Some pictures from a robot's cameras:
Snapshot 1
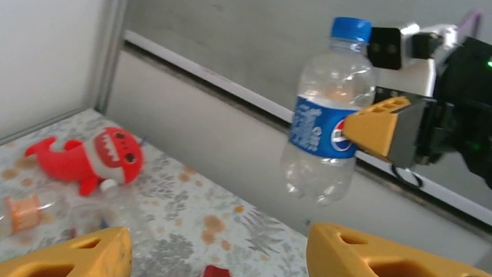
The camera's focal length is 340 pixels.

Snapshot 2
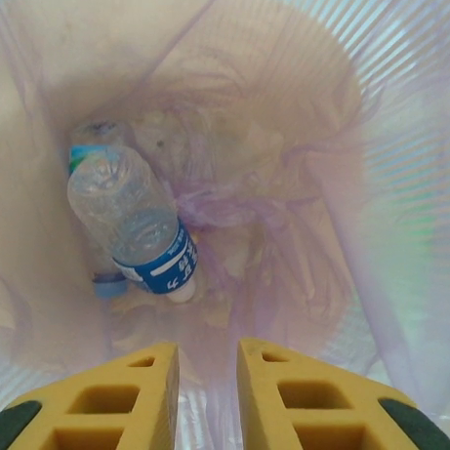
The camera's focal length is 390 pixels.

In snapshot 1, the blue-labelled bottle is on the right.
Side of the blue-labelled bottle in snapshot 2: left.
